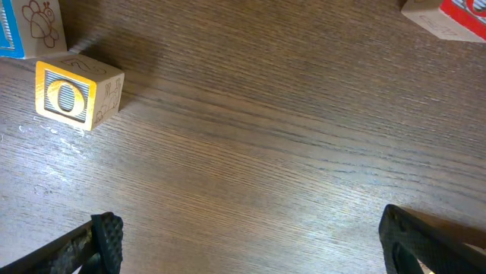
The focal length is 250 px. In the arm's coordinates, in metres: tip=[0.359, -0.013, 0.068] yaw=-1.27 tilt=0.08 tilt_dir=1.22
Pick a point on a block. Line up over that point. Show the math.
Block: pixel (78, 82)
Spot straight below the gripper: (249, 141)
Offset right in the picture ≈ -0.086 m
Offset up in the picture ≈ 0.044 m
Picture right, in the arm's axes = (cos(yaw), sin(yaw)) = (cos(-1.27), sin(-1.27)) = (0.296, -0.955)
Picture up, in the arm's axes = (-sin(yaw), cos(yaw)) = (0.955, 0.296)
Move = offset right × picture right + offset up × picture up = -0.086 × (0.296, -0.955) + 0.044 × (0.955, 0.296) = (0.017, 0.095) m
Target = tip + move = (0.359, -0.013) + (0.017, 0.095) = (0.376, 0.082) m
Length of the move = √(0.017² + 0.095²) = 0.097 m
Lined up already (within 0.02 m)? 0.097 ≥ 0.02, so no
